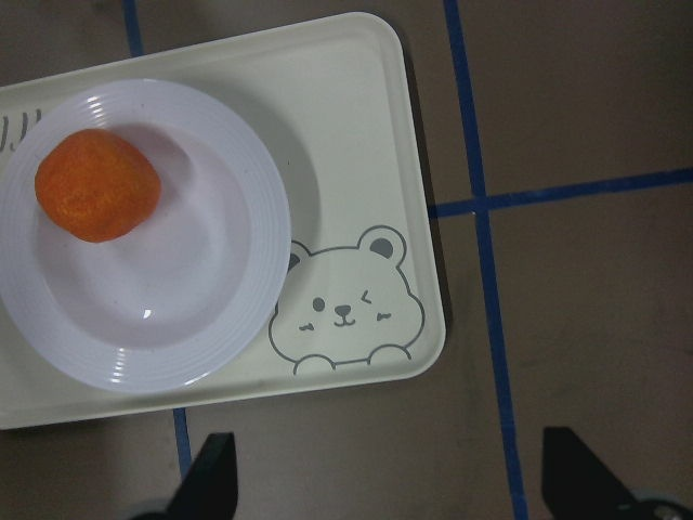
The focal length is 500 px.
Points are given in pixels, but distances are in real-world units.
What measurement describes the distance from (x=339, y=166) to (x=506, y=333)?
170 millimetres

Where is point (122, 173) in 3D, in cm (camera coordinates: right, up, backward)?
(-14.7, 5.3, -32.0)

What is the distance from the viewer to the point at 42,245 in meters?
0.39

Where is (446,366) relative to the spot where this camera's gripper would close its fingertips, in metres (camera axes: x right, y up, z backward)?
(0.057, -0.019, -0.201)

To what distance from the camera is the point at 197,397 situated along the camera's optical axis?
377 mm

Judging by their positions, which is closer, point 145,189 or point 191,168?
point 145,189

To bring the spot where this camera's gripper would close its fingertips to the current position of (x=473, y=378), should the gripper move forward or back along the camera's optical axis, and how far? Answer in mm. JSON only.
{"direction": "forward", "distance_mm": 199}

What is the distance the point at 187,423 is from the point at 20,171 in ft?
0.73

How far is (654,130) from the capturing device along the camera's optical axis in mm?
346

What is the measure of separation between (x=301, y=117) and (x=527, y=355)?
9.35 inches

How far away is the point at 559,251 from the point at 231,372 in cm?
25.4

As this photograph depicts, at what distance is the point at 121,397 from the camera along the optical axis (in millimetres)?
383

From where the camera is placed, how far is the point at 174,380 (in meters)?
0.37

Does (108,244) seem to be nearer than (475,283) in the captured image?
No

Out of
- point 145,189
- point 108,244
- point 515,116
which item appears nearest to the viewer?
point 145,189

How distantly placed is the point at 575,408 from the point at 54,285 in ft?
1.31

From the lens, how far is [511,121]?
1.166 ft

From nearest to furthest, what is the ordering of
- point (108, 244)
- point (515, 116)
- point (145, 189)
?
point (145, 189) < point (515, 116) < point (108, 244)

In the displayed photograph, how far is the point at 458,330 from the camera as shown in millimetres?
360

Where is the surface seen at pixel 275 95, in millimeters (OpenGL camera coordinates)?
(-57, 119, -371)

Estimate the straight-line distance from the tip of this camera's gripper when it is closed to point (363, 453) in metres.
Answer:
0.22

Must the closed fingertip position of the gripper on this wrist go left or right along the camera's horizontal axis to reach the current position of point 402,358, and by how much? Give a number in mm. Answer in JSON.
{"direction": "right", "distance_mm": 25}

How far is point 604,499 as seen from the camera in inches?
4.37

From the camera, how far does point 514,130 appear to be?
35.5cm

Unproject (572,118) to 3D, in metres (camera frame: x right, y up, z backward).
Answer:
(0.154, 0.097, -0.351)

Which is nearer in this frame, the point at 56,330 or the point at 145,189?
the point at 145,189

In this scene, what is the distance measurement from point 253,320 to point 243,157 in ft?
0.38
